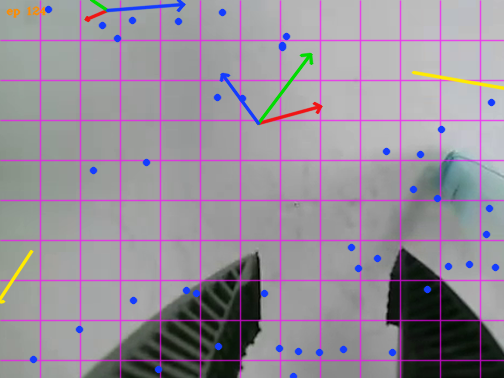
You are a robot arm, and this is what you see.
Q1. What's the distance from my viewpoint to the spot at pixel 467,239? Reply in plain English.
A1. The z-distance from the camera to the spot at pixel 467,239 is 12.9 inches.

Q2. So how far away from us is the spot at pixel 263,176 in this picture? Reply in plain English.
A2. The spot at pixel 263,176 sits 13.3 inches from the camera.

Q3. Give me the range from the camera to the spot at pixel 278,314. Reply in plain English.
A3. The range from the camera to the spot at pixel 278,314 is 12.5 inches.

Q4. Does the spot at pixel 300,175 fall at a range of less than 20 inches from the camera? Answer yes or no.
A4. yes

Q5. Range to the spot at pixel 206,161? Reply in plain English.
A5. The spot at pixel 206,161 has a depth from the camera of 13.5 inches.

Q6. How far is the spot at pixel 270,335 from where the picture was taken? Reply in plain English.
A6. The range from the camera to the spot at pixel 270,335 is 12.4 inches.

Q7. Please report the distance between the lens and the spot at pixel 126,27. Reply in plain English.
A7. The image puts the spot at pixel 126,27 at a depth of 14.4 inches.

